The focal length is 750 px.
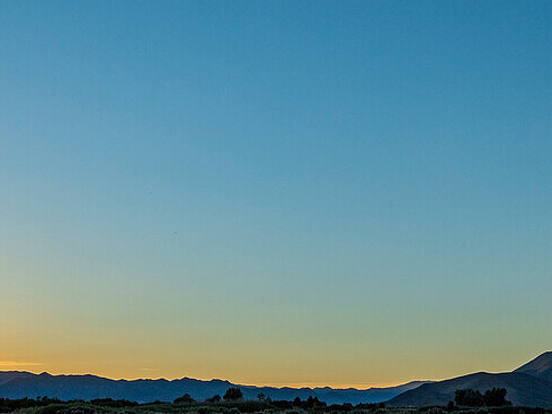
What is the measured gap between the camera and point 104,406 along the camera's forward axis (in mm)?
55597

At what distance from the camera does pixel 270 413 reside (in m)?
42.7

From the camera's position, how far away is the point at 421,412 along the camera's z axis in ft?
165

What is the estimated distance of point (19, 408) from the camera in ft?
166
